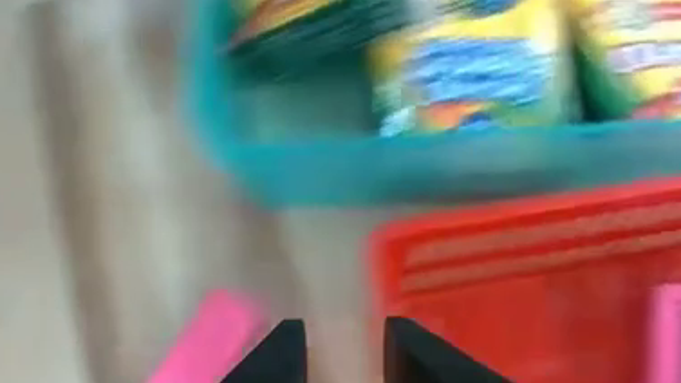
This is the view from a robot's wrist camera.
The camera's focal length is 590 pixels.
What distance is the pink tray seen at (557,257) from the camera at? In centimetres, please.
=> 21.4
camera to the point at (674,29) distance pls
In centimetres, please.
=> 24.0
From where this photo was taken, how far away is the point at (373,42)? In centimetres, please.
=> 23.2
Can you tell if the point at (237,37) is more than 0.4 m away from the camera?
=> Nope
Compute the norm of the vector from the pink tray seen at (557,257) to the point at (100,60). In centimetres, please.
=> 20.9
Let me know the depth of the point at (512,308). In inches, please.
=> 8.7
